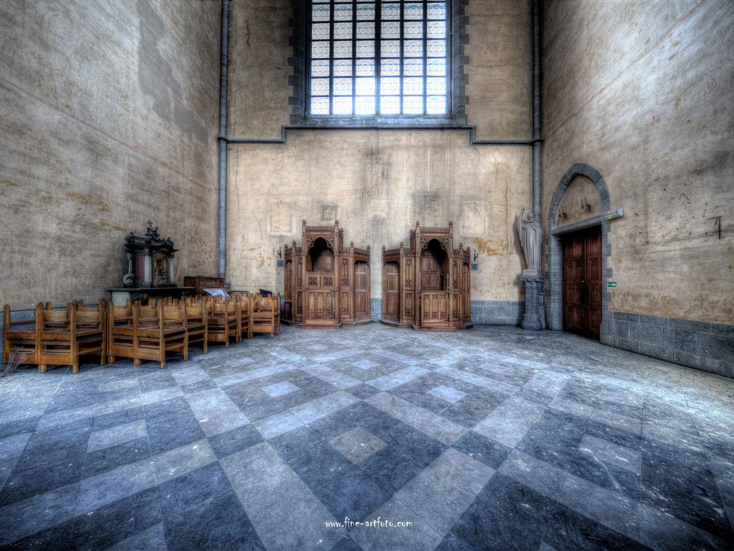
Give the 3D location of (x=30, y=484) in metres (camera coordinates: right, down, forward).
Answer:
(-2.38, 1.48, 1.91)

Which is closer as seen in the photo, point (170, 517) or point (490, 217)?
point (170, 517)

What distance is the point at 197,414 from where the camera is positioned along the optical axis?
290 centimetres

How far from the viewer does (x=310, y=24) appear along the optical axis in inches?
438

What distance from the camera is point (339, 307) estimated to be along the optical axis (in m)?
8.87

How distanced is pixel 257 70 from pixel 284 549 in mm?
13768

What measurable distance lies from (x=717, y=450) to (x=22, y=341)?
8.82m

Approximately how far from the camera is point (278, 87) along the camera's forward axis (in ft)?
34.7

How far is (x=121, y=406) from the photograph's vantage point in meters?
3.09

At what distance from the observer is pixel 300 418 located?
2836mm

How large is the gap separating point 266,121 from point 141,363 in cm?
953

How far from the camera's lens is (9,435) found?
2514 millimetres

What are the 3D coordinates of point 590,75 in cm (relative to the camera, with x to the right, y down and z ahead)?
(601, -539, 718)

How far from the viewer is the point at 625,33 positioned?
6172mm

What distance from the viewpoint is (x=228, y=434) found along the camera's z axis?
2.54m

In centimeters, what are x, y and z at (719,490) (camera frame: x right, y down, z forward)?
(257, 157, 194)

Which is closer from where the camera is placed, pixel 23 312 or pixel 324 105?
pixel 23 312

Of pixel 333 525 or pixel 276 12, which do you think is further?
pixel 276 12

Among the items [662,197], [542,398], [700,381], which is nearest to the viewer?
[542,398]

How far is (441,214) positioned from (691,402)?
307 inches

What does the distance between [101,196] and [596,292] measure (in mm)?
12449

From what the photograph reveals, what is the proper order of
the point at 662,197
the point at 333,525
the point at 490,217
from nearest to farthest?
the point at 333,525, the point at 662,197, the point at 490,217

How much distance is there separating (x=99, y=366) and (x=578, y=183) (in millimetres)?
11837
